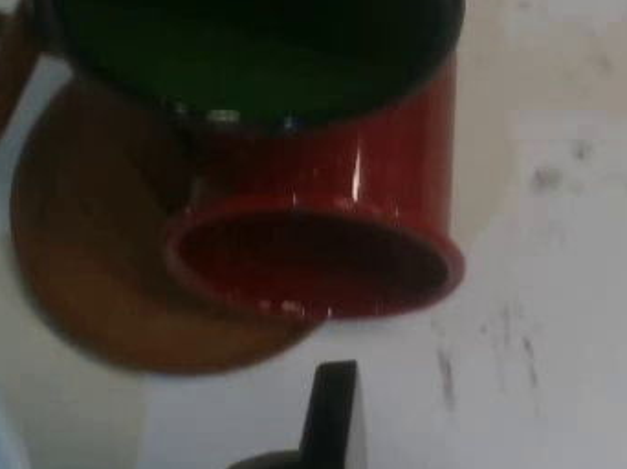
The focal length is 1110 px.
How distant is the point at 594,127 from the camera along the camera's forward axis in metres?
0.466

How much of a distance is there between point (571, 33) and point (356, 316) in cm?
16.8

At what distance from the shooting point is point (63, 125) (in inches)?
18.67

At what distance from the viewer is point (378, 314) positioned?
42.4 cm

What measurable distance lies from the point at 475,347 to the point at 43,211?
184 millimetres

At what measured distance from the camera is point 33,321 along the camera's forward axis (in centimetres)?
45.9

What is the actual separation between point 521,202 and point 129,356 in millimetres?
170

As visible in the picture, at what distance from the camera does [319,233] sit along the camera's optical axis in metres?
0.432

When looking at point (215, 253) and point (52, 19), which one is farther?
point (215, 253)

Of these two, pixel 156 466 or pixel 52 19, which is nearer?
pixel 52 19

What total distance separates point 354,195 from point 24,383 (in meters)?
0.177

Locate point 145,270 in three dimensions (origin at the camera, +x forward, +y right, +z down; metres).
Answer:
(0.452, -0.067, 0.014)

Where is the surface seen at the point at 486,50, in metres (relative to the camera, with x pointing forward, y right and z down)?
(0.482, 0.076, -0.081)

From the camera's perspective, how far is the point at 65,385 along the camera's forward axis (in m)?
0.448

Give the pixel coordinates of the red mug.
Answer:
(319, 224)

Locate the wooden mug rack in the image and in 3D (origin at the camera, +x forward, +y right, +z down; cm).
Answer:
(88, 235), at (45.8, -9.0, 0.0)

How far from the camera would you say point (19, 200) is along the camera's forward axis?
18.33 inches

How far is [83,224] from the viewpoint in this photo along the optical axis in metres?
0.460
